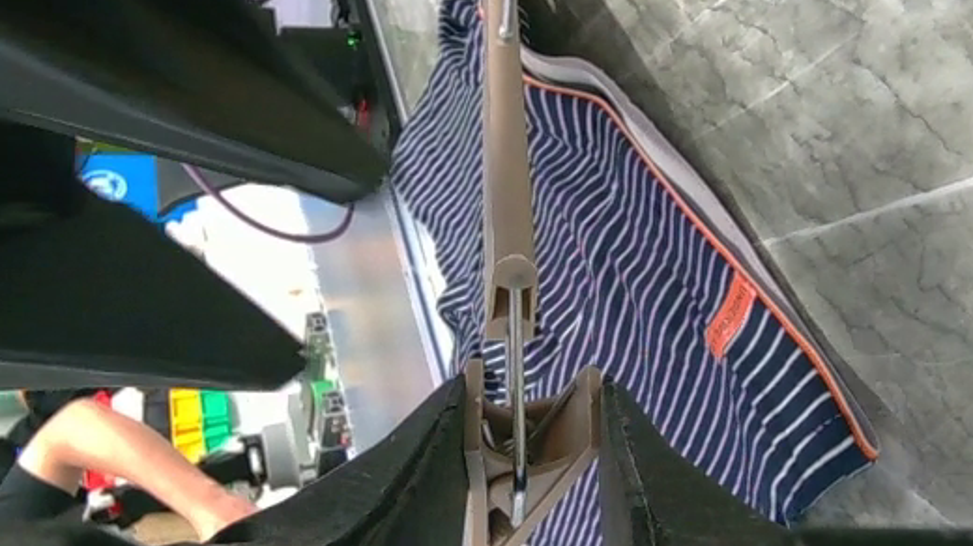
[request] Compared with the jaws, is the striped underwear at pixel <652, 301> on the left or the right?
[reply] To reach the striped underwear at pixel <652, 301>, the hand has to go right.
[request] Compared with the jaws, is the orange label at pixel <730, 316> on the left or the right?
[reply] To reach the orange label at pixel <730, 316>, the hand has to go right.
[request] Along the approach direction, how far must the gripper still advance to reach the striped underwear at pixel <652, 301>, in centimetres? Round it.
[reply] The along-axis distance from the fingertips to the striped underwear at pixel <652, 301> works out to 8 centimetres.
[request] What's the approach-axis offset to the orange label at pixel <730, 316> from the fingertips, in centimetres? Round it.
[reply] The forward distance from the fingertips along the gripper's pointing direction to the orange label at pixel <730, 316> is 6 centimetres.
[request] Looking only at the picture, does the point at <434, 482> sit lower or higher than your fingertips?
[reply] The point at <434, 482> is lower in the picture.
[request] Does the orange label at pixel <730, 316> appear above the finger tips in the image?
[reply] Yes.
